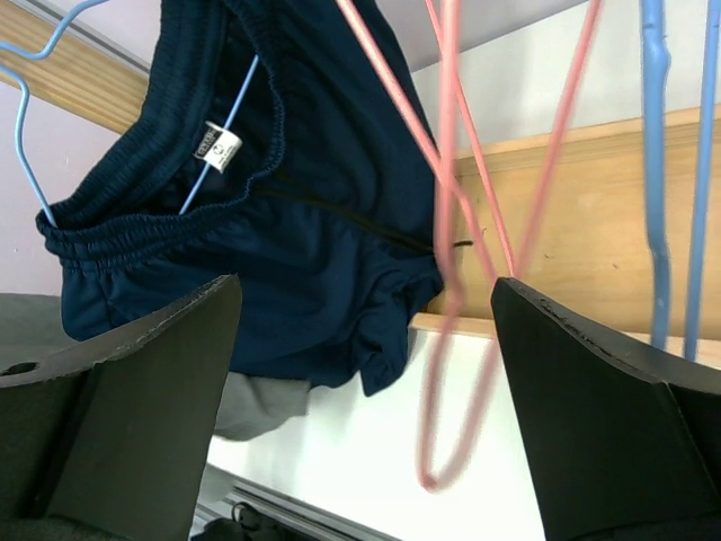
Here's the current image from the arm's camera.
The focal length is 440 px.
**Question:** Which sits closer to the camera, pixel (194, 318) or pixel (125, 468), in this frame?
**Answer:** Pixel (125, 468).

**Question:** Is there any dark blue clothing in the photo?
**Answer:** Yes, there is.

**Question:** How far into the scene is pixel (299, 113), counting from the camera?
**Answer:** 37.0cm.

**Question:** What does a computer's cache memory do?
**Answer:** It keeps frequently used data close at hand so the processor can get it faster.

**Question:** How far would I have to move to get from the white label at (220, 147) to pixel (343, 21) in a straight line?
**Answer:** 15.0cm.

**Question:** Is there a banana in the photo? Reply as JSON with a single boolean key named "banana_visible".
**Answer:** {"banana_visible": false}

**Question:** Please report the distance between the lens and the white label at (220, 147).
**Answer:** 33.7cm.

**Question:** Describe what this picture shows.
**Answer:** Two dark gripper fingers are in front of a dark navy garment on a blue hanger, with pink and blue hangers nearby and wooden bars and white surfaces behind them.

